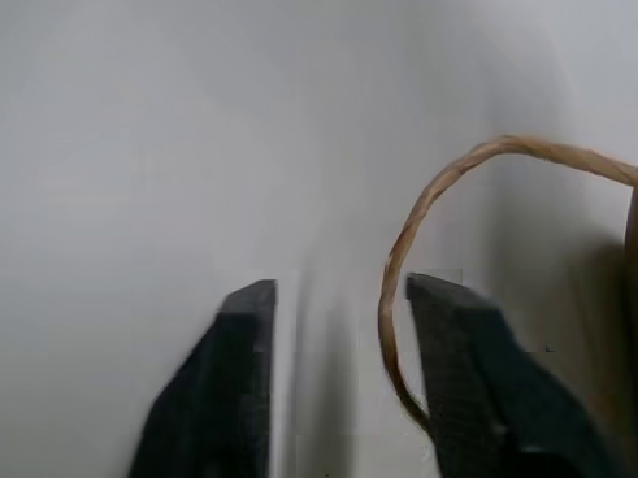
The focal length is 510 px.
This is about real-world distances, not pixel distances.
What distance separates pixel 341,439 from pixel 269,381?
Answer:
roughly 4.0 cm
distance camera pixel 341,439
Answer:
roughly 11.4 cm
Depth reading at pixel 157,427?
Answer:
roughly 6.3 cm
Looking at this photo, what's the depth of pixel 269,381?
Answer:
roughly 8.2 cm
Does the camera see pixel 304,343 from a shorter distance than pixel 460,291?
Answer:
no
How far from the camera would you say pixel 263,390 is?
Answer:
roughly 7.4 cm
